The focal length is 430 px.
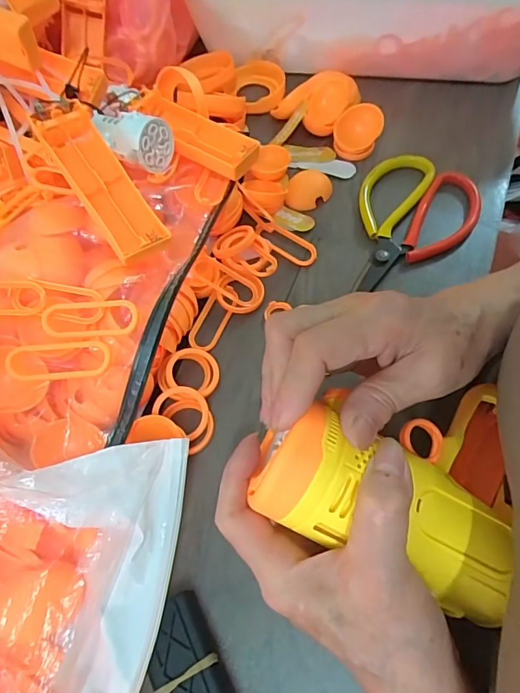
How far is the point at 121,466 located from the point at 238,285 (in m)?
0.155

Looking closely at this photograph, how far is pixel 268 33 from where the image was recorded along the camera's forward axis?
0.386 meters

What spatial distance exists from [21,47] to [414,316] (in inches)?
12.70

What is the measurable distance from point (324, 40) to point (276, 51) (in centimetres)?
5.0

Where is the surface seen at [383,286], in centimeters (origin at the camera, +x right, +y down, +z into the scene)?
(9.1, -4.4, 31.7)

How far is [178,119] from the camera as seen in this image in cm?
33.7

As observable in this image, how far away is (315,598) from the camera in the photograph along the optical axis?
0.178 meters

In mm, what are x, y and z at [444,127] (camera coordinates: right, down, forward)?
(167, -197, 390)

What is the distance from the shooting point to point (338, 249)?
13.14 inches

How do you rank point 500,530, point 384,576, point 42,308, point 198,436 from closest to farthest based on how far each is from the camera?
point 384,576
point 500,530
point 42,308
point 198,436

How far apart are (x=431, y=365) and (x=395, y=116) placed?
315 mm

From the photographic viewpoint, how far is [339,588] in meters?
0.175

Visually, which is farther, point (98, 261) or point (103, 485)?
point (98, 261)

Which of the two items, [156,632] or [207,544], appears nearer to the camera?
[156,632]

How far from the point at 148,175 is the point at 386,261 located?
7.07 inches

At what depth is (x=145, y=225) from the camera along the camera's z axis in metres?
0.269

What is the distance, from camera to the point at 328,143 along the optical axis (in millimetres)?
382

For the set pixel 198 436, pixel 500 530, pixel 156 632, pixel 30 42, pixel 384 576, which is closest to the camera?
pixel 384 576

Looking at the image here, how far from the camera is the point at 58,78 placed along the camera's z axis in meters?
0.334

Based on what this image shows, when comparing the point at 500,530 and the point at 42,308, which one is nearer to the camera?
the point at 500,530

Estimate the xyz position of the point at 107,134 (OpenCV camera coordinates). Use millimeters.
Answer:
(-106, -147, 299)

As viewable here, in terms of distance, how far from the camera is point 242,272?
318 mm

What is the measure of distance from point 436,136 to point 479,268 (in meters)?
0.148
